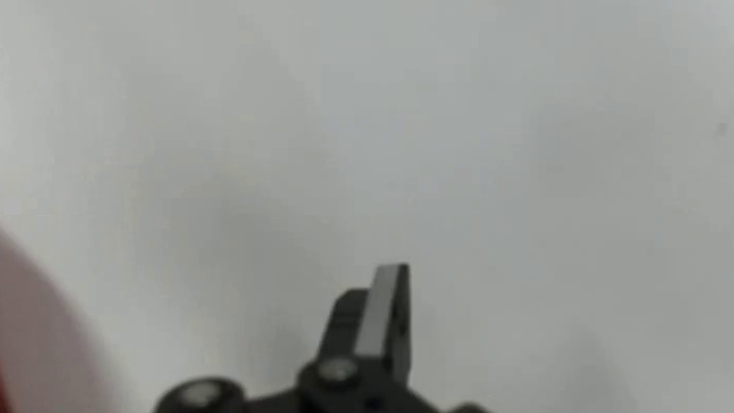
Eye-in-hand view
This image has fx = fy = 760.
I'm wondering how far pixel 559,171 is from pixel 587,290. I need it in cm. -> around 3 cm
How far is pixel 144,238 from me, looking through this camera? I need it in cm. -> around 20 cm
What distance is pixel 70,76 from the camera at? I need it in cm. -> around 19 cm
Depth to pixel 104,139, please. I need it in cm. -> around 19 cm
Guess how far pixel 637,310 is from the lens. I need it in cm. -> around 20 cm
distance from camera to pixel 41,223? I need it in cm. -> around 20 cm
